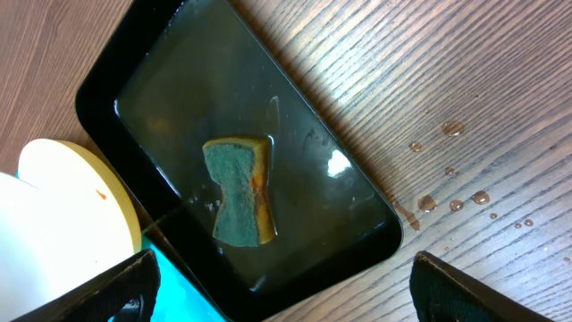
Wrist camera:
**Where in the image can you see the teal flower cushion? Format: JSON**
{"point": null}

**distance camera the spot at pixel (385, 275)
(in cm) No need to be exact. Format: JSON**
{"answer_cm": 25}

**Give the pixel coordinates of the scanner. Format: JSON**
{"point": null}

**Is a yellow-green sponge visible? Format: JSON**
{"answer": true}

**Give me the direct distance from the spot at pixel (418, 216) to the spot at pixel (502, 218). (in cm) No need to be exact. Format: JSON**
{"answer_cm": 6}

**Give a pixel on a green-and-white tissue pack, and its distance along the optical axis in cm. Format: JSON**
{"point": null, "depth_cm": null}

